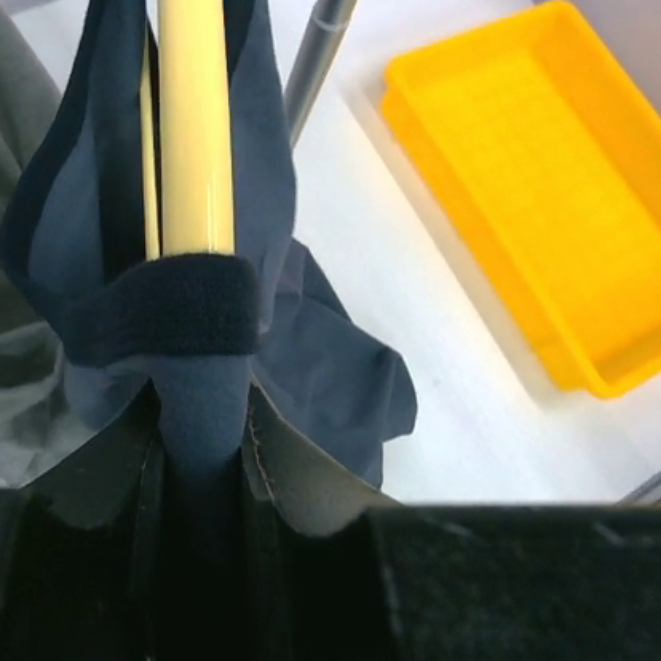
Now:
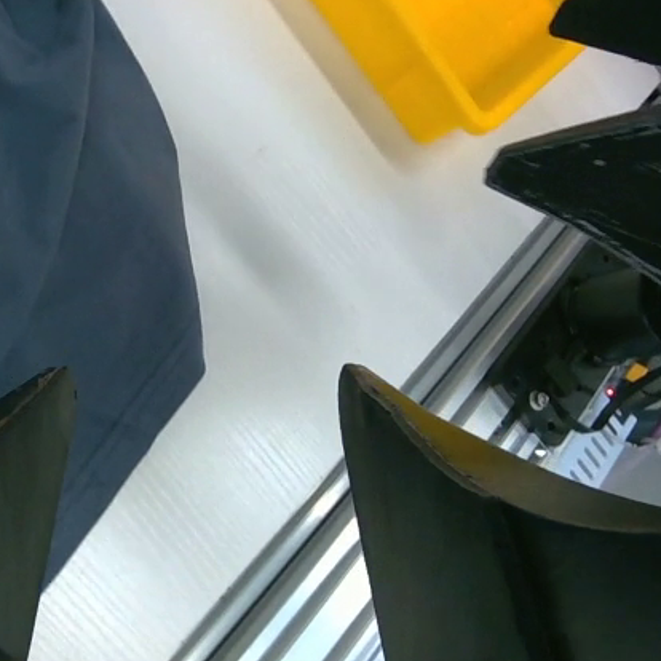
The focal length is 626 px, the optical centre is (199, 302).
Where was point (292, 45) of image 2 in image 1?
[469, 310]
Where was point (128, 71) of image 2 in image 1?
[355, 332]
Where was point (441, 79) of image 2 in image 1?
[574, 356]
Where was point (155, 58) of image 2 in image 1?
[372, 313]
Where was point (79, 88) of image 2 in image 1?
[326, 347]
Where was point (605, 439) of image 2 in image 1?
out of view
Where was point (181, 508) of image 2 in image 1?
hidden
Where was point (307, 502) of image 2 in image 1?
hidden
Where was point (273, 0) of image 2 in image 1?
[459, 277]
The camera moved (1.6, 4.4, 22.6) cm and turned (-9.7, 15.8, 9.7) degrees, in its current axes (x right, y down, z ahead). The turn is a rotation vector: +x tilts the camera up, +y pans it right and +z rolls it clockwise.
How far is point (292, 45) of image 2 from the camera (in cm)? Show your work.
Same point in image 1: (469, 310)
Lens distortion: small
With the camera's turn undone = (469, 310) rotated by (9.7, -15.8, -9.7) degrees = (274, 177)
Shift in y = 177 - 45 = 132 px
Pixels from centre = 177 - 302 = -125 px
Depth = (focal length * move down - pixels from centre * move ahead) / shift = (626 * 4.4 - (-125) * 22.6) / 132 = (2754.4 - (-2825)) / 132 = 5579.4 / 132 = 42.3 cm
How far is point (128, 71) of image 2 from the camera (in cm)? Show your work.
Same point in image 1: (355, 332)
Lens distortion: small
With the camera's turn undone = (355, 332) rotated by (9.7, -15.8, -9.7) degrees = (174, 214)
Shift in y = 214 - 71 = 143 px
Pixels from centre = 214 - 302 = -88 px
Depth = (focal length * move down - pixels from centre * move ahead) / shift = (626 * 4.4 - (-88) * 22.6) / 143 = (2754.4 - (-1988.8)) / 143 = 4743.2 / 143 = 33.2 cm
